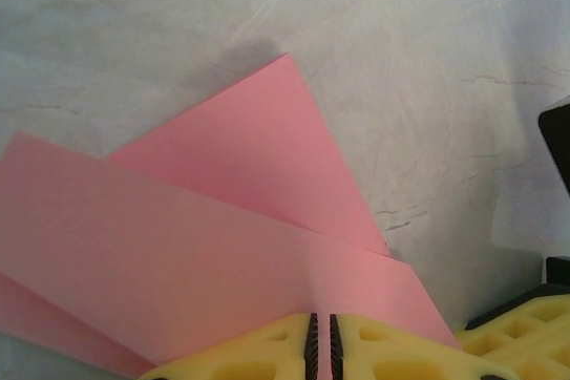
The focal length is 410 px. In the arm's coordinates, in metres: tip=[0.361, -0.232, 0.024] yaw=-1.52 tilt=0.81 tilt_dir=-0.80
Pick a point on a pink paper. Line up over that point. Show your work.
Pink paper: pixel (255, 148)
Where the gripper would land: (324, 334)
Gap right in the image ≈ -0.017 m
Gap up in the image ≈ 0.041 m
Image right, in the arm's axes = (cos(yaw), sin(yaw)) = (cos(-1.52), sin(-1.52)) = (0.051, -0.999)
Image up, in the arm's axes = (-sin(yaw), cos(yaw)) = (0.999, 0.051)
Move = gap right × image right + gap up × image up = -0.017 × (0.051, -0.999) + 0.041 × (0.999, 0.051) = (0.040, 0.019) m
Target = tip + move = (0.361, -0.232) + (0.040, 0.019) = (0.401, -0.213) m
Distance to move = √(0.040² + 0.019²) = 0.044 m
Lined up before moving (within 0.02 m)? 0.044 ≥ 0.02, so no
